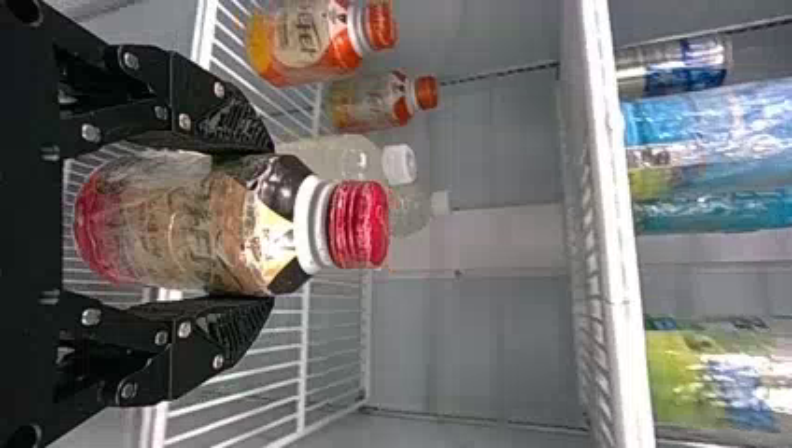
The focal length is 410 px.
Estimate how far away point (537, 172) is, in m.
0.56
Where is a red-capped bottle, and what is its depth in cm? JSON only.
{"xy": [238, 226], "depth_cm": 16.0}
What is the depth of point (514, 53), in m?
0.53
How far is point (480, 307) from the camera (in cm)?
55.3
